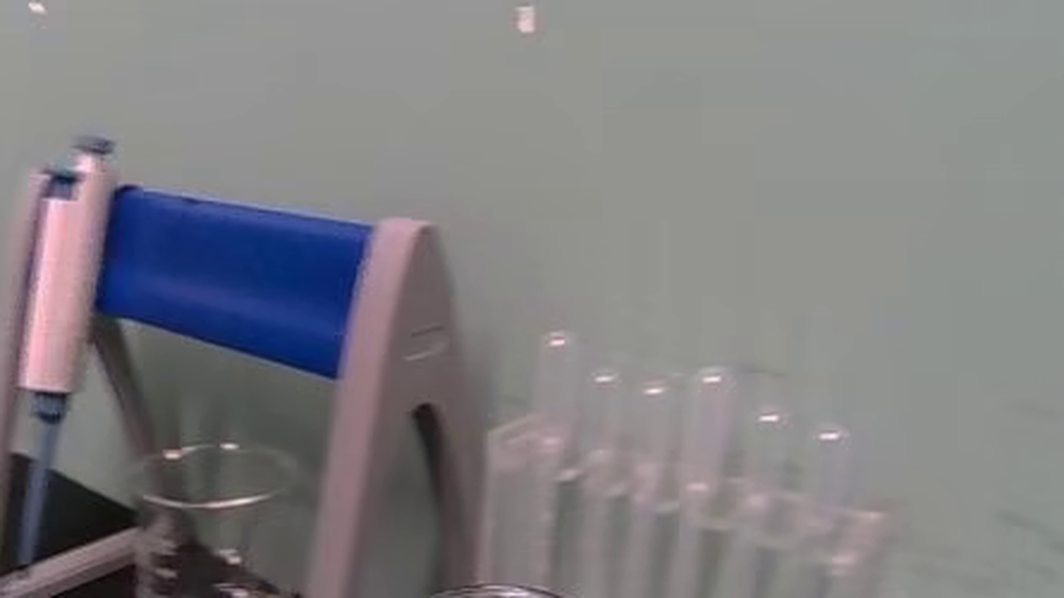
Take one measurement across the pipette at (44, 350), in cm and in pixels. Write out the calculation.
Physical size: about 2.9 cm
Edges: (25, 347), (81, 357)
Apparent size = sqrt((81 - 25)^2 + (357 - 347)^2) = 57 px
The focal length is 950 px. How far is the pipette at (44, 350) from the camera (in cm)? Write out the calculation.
Depth = focal length * physical size / apparent size = 950 * 2.9 / 57 = 48.3 cm
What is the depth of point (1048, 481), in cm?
34.0
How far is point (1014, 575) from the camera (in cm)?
35.6
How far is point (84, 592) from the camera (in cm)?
61.9
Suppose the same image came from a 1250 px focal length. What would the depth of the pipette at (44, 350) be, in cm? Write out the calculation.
Depth = focal length * physical size / apparent size = 1250 * 2.9 / 57 = 63.6 cm
